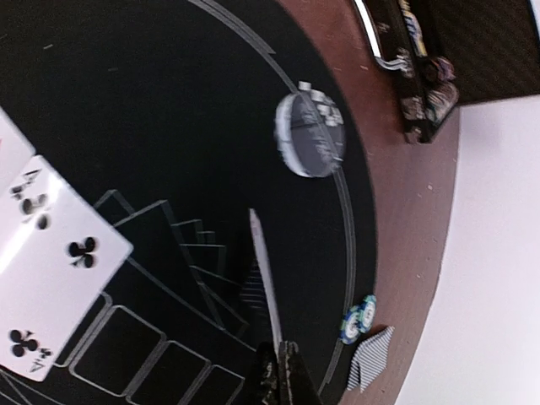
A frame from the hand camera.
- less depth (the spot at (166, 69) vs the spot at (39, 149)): spot at (39, 149)
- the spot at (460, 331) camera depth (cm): 40.4
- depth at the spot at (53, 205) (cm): 9.3
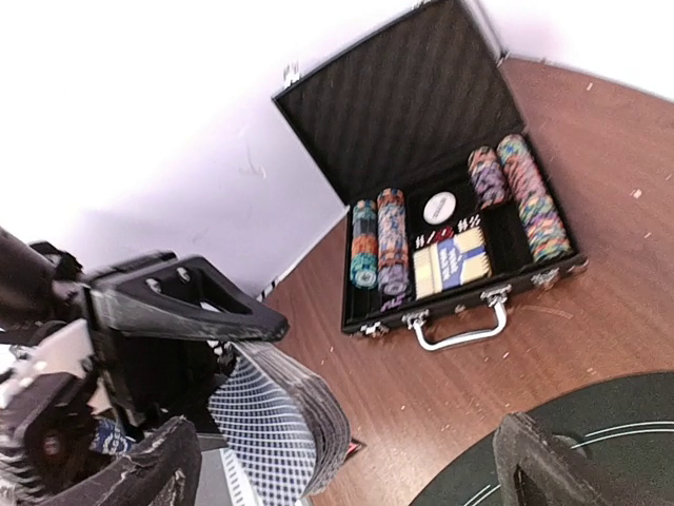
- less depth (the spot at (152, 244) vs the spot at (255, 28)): spot at (255, 28)
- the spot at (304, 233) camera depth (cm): 68.3
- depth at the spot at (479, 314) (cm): 36.7
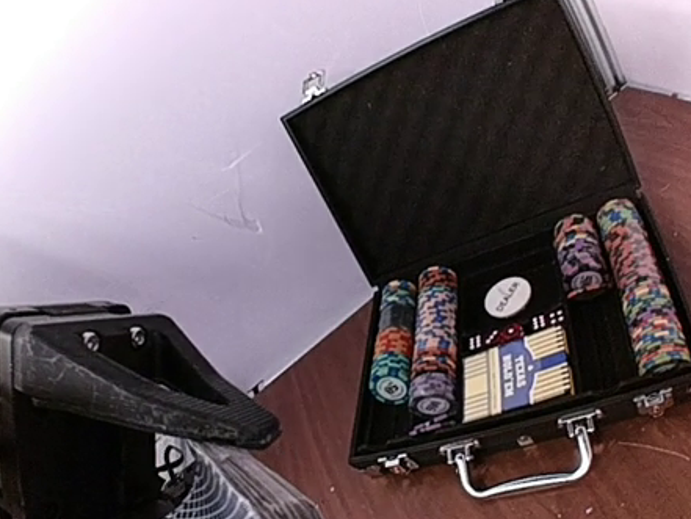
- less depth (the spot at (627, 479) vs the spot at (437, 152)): spot at (627, 479)
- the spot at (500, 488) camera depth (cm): 35.1
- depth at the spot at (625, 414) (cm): 32.6
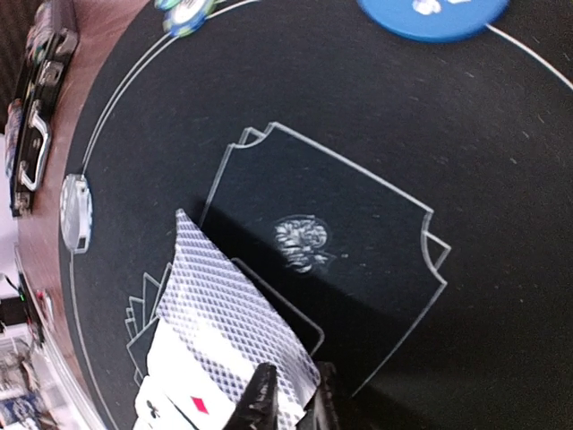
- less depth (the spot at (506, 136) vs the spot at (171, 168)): spot at (506, 136)
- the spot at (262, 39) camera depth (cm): 10.1
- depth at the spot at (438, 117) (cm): 7.1
